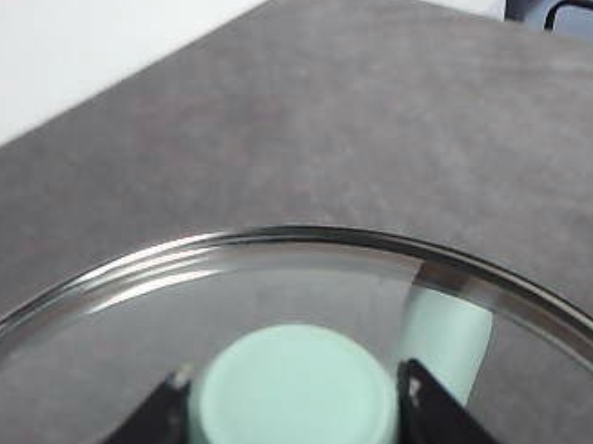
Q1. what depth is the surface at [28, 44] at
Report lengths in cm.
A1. 58.2 centimetres.

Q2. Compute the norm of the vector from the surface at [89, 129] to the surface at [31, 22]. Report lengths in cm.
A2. 8.5 centimetres.

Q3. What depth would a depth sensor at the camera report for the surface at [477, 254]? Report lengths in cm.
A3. 50.3 centimetres.

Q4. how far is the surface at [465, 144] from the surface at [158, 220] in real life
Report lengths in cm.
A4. 23.2 centimetres.

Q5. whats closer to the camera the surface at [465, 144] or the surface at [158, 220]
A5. The surface at [158, 220].

